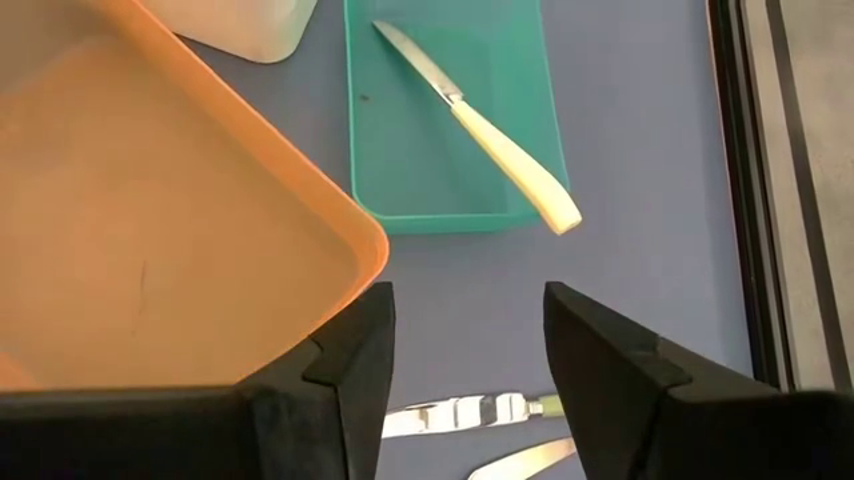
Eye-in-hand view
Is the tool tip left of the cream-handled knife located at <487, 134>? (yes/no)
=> yes
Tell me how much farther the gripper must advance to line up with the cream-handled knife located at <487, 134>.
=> 17 centimetres
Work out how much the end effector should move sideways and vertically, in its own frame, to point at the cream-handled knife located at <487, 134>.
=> 3 centimetres to the right / 2 centimetres up
